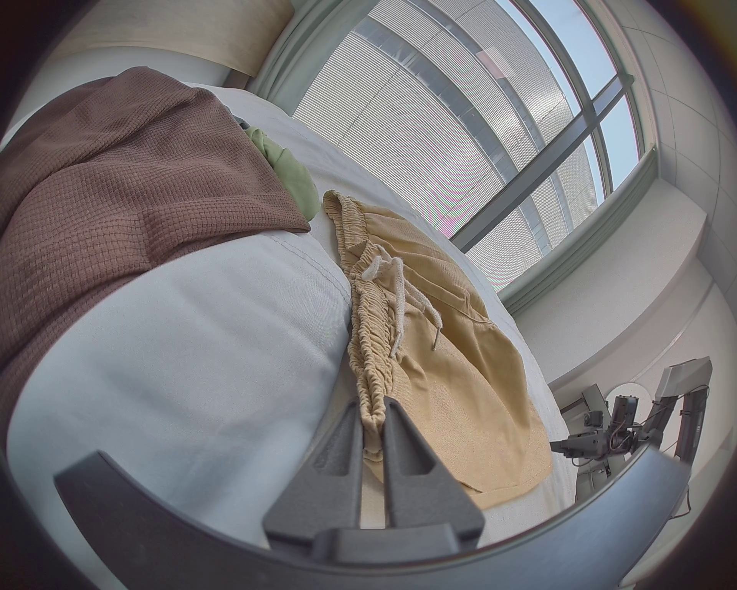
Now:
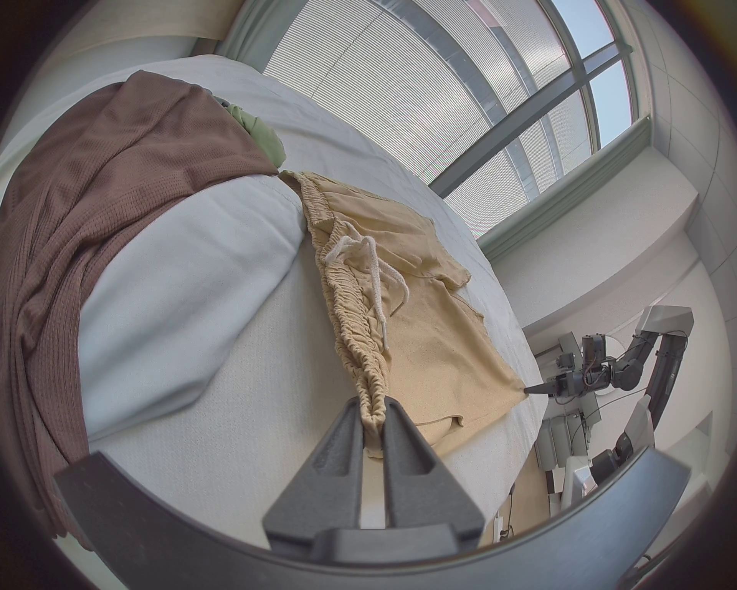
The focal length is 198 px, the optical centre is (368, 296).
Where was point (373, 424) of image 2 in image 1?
on the gripper
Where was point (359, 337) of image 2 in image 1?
moved
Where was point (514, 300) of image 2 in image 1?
[533, 356]
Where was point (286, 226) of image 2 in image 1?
[324, 332]
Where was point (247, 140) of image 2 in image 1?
[268, 175]
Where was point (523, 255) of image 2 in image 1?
[541, 309]
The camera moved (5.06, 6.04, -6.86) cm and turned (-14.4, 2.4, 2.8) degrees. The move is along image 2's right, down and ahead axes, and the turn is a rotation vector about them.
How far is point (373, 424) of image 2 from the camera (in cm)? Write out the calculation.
Same point in image 1: it moves with the camera, so can't triangulate
Estimated depth ≈ 6.7 cm
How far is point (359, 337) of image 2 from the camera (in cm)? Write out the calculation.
Same point in image 1: it moved, so can't triangulate
Estimated depth ≈ 10.9 cm
